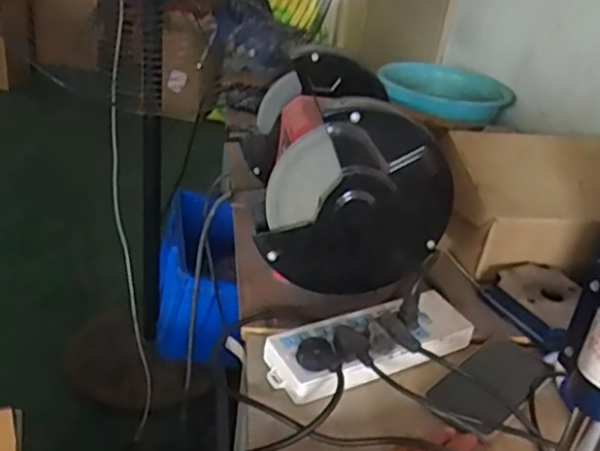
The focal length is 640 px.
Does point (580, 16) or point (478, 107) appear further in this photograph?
point (478, 107)

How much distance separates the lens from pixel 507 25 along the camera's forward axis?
5.278ft

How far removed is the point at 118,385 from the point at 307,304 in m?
1.043

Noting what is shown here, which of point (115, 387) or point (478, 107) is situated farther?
point (115, 387)

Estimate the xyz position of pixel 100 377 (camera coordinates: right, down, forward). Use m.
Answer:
(-0.522, 0.398, 1.674)

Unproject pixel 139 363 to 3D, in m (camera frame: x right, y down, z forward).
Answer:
(-0.413, 0.353, 1.642)

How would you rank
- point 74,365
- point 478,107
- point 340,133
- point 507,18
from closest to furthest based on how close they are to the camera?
point 340,133, point 478,107, point 507,18, point 74,365

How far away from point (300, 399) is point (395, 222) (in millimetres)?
239

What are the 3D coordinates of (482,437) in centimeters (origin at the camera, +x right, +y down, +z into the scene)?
(17.3, 20.2, 60.9)

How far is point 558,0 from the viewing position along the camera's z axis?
4.460ft

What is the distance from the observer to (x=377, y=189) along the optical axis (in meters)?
0.713

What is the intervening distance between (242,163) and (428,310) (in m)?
0.556

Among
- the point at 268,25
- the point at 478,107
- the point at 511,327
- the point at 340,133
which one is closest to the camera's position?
the point at 340,133

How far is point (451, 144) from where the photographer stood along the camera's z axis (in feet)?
3.109

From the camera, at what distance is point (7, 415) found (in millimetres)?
861

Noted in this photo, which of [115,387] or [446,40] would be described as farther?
[446,40]

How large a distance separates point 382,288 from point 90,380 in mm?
1161

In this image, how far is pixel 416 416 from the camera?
631mm

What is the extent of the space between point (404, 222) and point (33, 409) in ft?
4.533

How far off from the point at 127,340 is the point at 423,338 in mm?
1166

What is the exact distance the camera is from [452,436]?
0.595 metres

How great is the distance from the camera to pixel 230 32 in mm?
1998

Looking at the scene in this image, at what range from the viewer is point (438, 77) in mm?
1618
